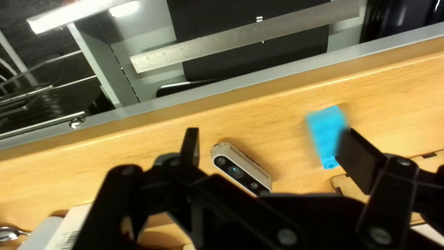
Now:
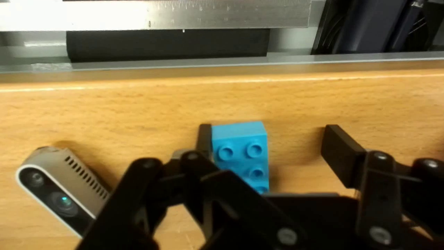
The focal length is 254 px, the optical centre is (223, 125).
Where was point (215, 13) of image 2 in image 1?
[285, 23]
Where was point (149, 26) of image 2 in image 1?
[238, 45]
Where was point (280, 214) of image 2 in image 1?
on the gripper
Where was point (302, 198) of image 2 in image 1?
on the gripper
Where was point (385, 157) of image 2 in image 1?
on the gripper
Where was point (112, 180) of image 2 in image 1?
[254, 156]
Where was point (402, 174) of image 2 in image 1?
on the gripper
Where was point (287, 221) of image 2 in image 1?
on the gripper
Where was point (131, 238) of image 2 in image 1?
on the gripper
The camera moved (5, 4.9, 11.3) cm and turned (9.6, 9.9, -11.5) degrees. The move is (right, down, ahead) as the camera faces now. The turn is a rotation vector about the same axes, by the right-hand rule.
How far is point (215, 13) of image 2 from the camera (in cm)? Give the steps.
In image 1: (285, 23)
Lens distortion: small
With the camera's turn undone = (285, 23) rotated by (-9.6, -9.9, 11.5) degrees = (252, 81)
Shift in y = 81 - 13 = 68 px
Pixels from centre = 81 - 125 = -44 px
Depth = (focal length × move down - pixels from centre × move ahead) / shift = (254 × 4.9 - (-44) × 11.3) / 68 = (1244.6 - (-497.2)) / 68 = 1741.8 / 68 = 25.6 cm
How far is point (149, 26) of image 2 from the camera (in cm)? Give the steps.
In image 1: (238, 45)
Lens distortion: small
With the camera's turn undone = (238, 45) rotated by (-9.6, -9.9, 11.5) degrees = (205, 90)
Shift in y = 90 - 26 = 64 px
Pixels from centre = 90 - 125 = -35 px
Depth = (focal length × move down - pixels from centre × move ahead) / shift = (254 × 4.9 - (-35) × 11.3) / 64 = (1244.6 - (-395.5)) / 64 = 1640.1 / 64 = 25.6 cm
